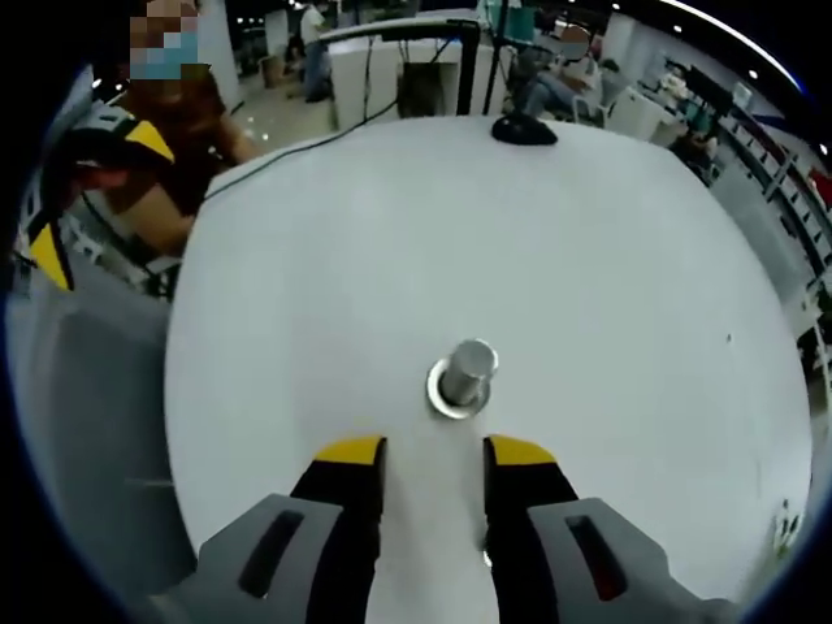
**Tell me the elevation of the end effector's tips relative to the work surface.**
2.7 cm

